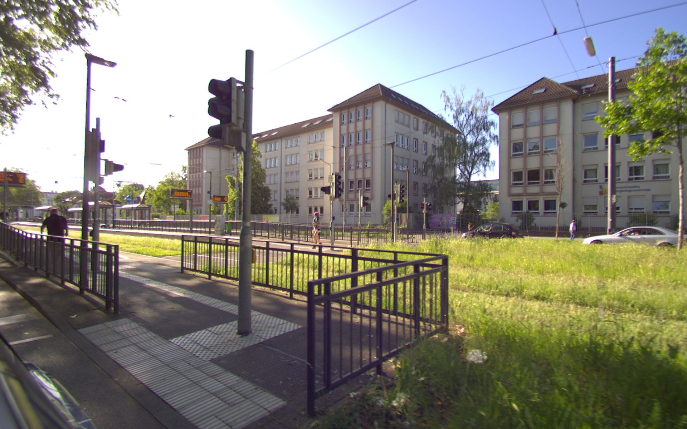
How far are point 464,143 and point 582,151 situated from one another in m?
11.8

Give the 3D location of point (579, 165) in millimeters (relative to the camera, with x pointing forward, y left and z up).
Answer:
(37305, -25216, 4859)

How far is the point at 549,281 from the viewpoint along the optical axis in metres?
6.86

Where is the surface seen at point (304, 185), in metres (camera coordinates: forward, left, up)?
(65.15, 6.16, 5.01)

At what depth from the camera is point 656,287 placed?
22.9 ft

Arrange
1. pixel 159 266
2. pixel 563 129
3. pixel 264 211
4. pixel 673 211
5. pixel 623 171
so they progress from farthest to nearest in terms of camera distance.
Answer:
pixel 264 211 → pixel 563 129 → pixel 623 171 → pixel 673 211 → pixel 159 266

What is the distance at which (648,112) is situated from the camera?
12.4m

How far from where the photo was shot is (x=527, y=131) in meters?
39.7

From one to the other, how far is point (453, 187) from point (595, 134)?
14898 millimetres

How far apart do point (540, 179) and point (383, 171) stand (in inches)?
722

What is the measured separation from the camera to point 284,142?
69157mm

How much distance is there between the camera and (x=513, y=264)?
10.1 meters

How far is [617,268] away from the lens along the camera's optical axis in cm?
944

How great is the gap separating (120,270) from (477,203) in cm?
3816

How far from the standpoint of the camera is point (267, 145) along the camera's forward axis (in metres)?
73.0

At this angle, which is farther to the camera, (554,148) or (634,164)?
(554,148)

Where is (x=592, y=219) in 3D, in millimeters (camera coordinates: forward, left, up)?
(36502, -26012, -637)

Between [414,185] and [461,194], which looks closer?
[461,194]

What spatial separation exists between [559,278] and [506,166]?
123 feet

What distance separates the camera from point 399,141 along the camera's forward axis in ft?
168

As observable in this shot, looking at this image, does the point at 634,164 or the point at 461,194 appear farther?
the point at 461,194

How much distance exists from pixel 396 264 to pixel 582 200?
37.1 meters

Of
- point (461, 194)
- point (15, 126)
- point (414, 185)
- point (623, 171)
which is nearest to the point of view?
point (15, 126)
